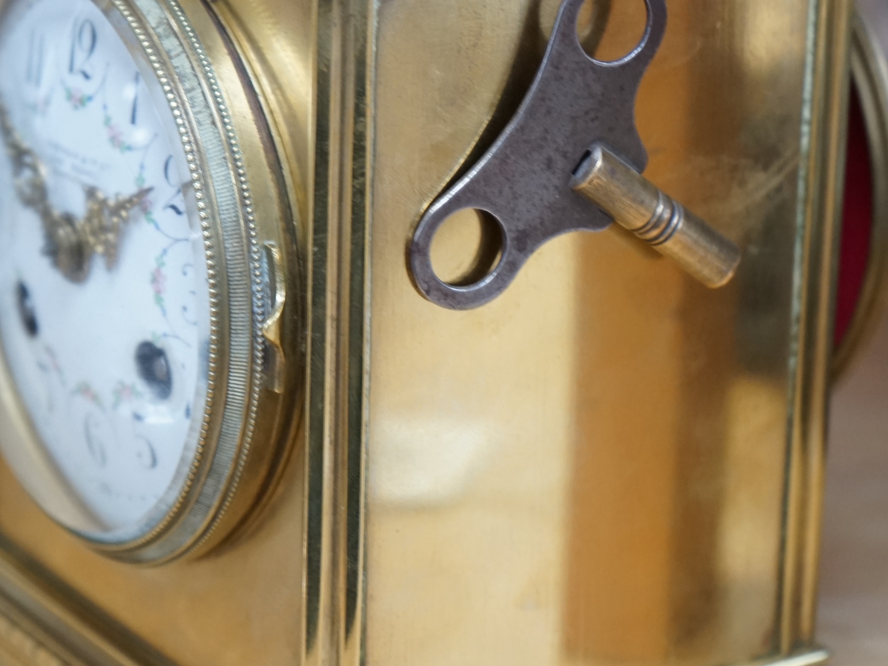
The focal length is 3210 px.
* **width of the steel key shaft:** 0.7 centimetres
